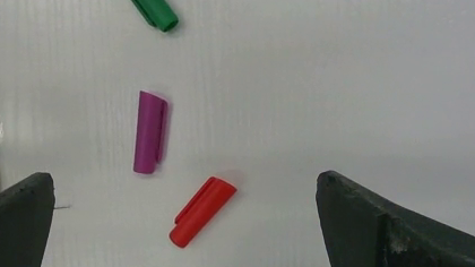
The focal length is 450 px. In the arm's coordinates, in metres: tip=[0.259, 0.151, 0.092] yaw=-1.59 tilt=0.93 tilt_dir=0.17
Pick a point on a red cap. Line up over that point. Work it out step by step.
Red cap: pixel (216, 191)
Going straight down, the gripper lands at: (222, 168)
Gap right in the picture ≈ -0.002 m
Gap up in the picture ≈ -0.010 m
Picture right, in the arm's axes = (cos(yaw), sin(yaw)) = (cos(-1.59), sin(-1.59)) = (-0.019, -1.000)
Picture up, in the arm's axes = (-sin(yaw), cos(yaw)) = (1.000, -0.019)
Move = gap right × picture right + gap up × picture up = -0.002 × (-0.019, -1.000) + (-0.010) × (1.000, -0.019) = (-0.010, 0.002) m
Goal = tip + move = (0.259, 0.151) + (-0.010, 0.002) = (0.249, 0.153) m
Length of the move = √((-0.010)² + 0.002²) = 0.010 m
Lined up already (within 0.02 m)? 0.010 < 0.02, so yes
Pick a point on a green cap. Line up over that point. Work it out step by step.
Green cap: pixel (153, 7)
Going straight down, the gripper lands at: (222, 168)
Gap right in the picture ≈ -0.033 m
Gap up in the picture ≈ 0.081 m
Picture right, in the arm's axes = (cos(yaw), sin(yaw)) = (cos(-1.59), sin(-1.59)) = (-0.019, -1.000)
Picture up, in the arm's axes = (-sin(yaw), cos(yaw)) = (1.000, -0.019)
Move = gap right × picture right + gap up × picture up = -0.033 × (-0.019, -1.000) + 0.081 × (1.000, -0.019) = (0.082, 0.031) m
Goal = tip + move = (0.259, 0.151) + (0.082, 0.031) = (0.341, 0.182) m
Length of the move = √(0.082² + 0.031²) = 0.088 m
Lined up already (within 0.02 m)? 0.088 ≥ 0.02, so no
